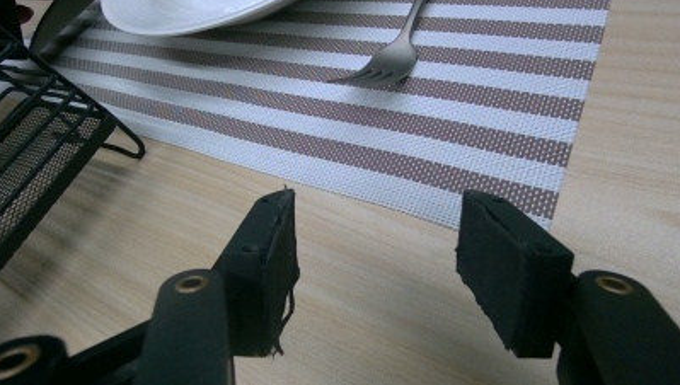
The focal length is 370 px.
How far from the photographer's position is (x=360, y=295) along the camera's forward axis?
135 millimetres

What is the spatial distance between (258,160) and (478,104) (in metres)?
0.105

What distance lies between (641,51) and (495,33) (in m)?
0.061

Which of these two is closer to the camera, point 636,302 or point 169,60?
point 636,302

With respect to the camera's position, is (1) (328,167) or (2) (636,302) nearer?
(2) (636,302)

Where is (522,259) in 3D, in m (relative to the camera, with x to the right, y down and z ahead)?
(0.035, 0.013, 0.070)

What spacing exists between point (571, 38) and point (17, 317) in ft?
0.947

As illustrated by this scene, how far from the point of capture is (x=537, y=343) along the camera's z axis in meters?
0.073

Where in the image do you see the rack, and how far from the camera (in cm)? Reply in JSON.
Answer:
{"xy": [36, 133], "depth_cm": 15.9}

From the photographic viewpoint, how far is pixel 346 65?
0.655ft

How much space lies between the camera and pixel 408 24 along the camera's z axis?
0.646 feet

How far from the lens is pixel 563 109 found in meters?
0.149

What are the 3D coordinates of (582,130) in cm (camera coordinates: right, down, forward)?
(9.4, -2.4, 14.2)

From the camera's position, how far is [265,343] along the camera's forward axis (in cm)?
7.2

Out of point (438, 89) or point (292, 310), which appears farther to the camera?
point (438, 89)

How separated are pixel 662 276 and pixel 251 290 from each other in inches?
4.81

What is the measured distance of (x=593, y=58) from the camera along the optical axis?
0.516ft

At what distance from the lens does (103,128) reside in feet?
0.590
